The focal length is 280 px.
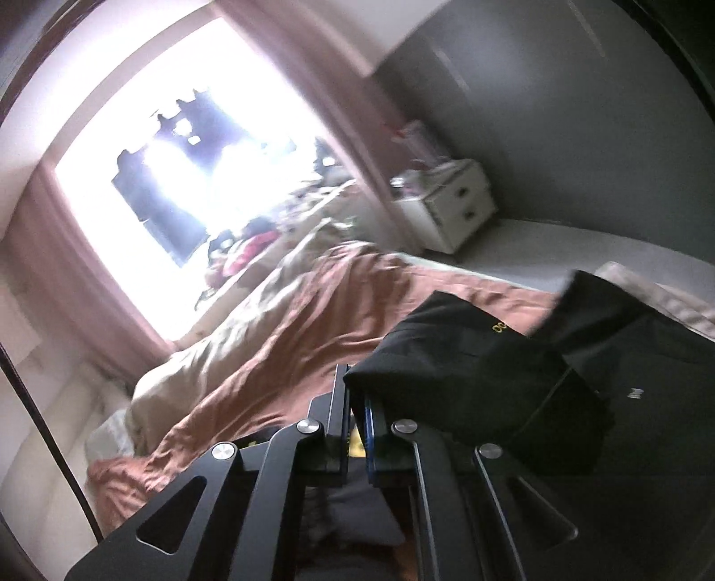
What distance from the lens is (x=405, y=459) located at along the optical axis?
0.07m

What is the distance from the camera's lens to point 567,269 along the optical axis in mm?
907

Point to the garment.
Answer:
[469, 379]

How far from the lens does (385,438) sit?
3.05 inches

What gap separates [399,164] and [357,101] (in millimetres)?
494

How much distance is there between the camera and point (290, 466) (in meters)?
0.06

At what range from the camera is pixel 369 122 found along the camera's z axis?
145.5cm

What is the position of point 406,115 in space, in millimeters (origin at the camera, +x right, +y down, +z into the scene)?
(337, -1213, 1525)

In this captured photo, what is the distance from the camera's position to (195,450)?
667mm

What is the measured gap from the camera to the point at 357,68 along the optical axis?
136.4 cm

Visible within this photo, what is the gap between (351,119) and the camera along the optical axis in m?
1.42

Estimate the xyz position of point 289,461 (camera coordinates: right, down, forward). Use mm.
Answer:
(-18, 43, 64)
